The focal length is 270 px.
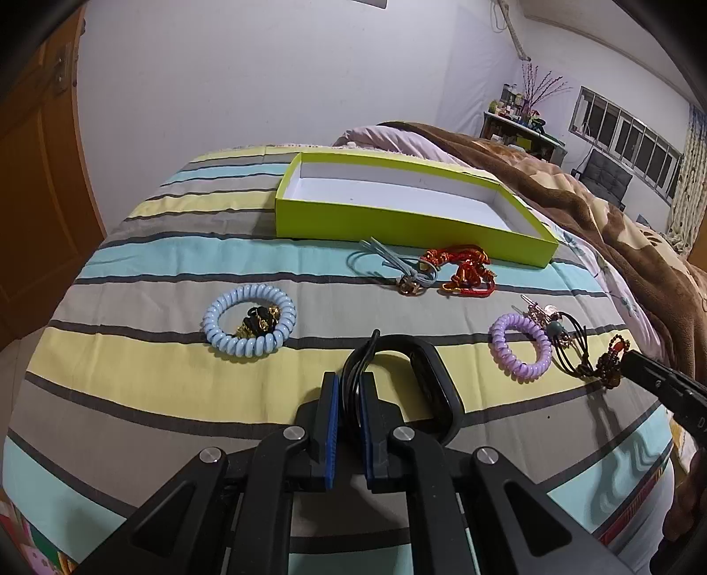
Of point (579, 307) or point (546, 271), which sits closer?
point (579, 307)

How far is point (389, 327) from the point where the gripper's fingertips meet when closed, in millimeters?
45

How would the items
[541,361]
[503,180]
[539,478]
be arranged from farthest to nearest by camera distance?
[503,180] > [541,361] > [539,478]

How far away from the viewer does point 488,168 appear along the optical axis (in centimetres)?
60.4

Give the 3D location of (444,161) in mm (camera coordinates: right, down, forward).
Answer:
(223, -351, 552)

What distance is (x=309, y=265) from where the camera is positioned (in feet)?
0.629

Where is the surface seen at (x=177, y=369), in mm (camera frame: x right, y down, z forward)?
(-93, 33, 123)

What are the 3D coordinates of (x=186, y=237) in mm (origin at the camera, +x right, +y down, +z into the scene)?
(-144, -63, 202)

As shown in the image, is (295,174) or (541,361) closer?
(541,361)

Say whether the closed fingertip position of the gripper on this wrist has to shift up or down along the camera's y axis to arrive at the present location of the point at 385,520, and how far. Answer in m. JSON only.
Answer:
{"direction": "down", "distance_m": 0.052}

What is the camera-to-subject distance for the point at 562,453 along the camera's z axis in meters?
0.106

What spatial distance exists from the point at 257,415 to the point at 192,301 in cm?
9.1

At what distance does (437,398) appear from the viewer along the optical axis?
12.0 cm

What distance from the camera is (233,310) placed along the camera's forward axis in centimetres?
15.6

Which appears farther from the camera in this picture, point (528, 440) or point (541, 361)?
point (541, 361)

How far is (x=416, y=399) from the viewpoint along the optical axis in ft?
0.427

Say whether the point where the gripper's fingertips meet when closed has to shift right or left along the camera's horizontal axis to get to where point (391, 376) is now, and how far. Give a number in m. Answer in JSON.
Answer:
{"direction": "right", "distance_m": 0.022}

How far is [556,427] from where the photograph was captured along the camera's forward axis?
0.118m

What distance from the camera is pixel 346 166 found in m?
0.303

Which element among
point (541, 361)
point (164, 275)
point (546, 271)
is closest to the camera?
point (541, 361)

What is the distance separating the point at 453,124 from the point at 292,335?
7.328ft

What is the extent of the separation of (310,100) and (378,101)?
1.435 ft

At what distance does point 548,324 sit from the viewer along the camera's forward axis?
172 millimetres

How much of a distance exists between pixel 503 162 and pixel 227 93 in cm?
111.0

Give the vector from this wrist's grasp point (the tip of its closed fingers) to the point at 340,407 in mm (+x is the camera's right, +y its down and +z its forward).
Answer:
(-4, 7, -20)

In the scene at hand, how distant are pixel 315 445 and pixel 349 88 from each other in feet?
5.148

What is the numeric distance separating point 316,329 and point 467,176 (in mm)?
305
